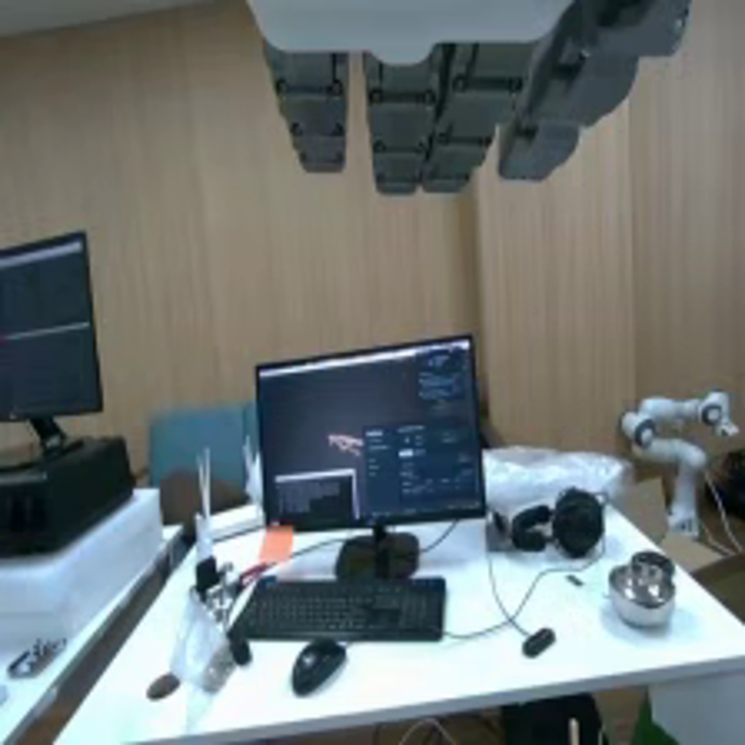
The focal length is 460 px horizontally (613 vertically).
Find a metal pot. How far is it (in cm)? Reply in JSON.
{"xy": [640, 593], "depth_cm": 83.8}
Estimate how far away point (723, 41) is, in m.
2.745
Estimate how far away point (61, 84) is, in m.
2.647
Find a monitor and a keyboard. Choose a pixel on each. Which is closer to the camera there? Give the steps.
Monitor: at (374, 437), depth ≈ 111.0 cm
Keyboard: at (314, 610), depth ≈ 97.6 cm
Depths: 97.6 < 111.0
Closer: keyboard
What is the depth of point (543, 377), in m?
2.526
